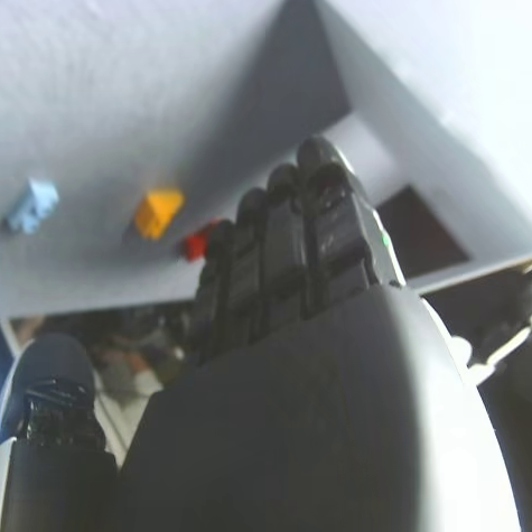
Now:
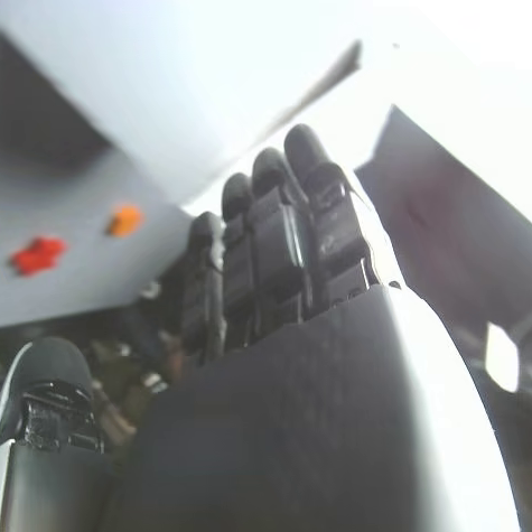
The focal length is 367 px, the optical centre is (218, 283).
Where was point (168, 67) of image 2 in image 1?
out of view
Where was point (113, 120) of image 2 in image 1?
[475, 106]
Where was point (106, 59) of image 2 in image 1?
[480, 21]
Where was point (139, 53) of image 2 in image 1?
out of view
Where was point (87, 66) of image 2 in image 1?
[445, 28]
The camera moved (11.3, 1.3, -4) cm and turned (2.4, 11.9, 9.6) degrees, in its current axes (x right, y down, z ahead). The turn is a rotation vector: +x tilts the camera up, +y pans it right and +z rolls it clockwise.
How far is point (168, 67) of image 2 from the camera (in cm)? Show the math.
In image 1: out of view, so can't triangulate
Depth ~ 19.1 cm
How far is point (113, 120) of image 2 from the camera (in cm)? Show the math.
In image 1: (475, 106)
Lens distortion: small
With the camera's turn undone = (475, 106) rotated by (-2.4, -11.9, -9.6) degrees = (345, 112)
Shift in x = 345 - 113 = 232 px
Pixels from centre = 345 - 218 = 127 px
Depth = (focal length * move right - pixels from centre * move ahead) / shift = (367 * 11.3 - 127 * (-4)) / 232 = (4147.1 - (-508)) / 232 = 4655.1 / 232 = 20.1 cm
